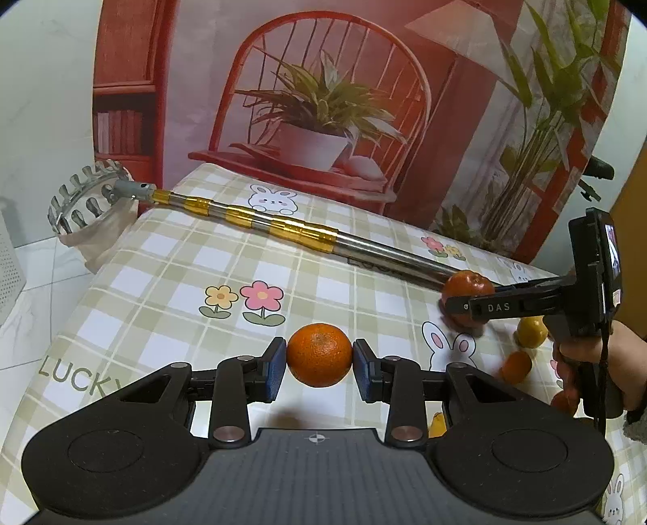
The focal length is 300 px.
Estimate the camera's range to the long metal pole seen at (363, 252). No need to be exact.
It's 35 centimeters away.
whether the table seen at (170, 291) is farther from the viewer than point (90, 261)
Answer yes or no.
No
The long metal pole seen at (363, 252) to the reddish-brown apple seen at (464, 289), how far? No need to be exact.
12 centimeters or so.
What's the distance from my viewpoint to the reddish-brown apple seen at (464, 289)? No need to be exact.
Roughly 30 centimeters from the viewpoint.
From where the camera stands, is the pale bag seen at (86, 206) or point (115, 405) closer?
Point (115, 405) is nearer the lens.
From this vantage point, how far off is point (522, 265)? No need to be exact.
Maybe 51 centimeters.
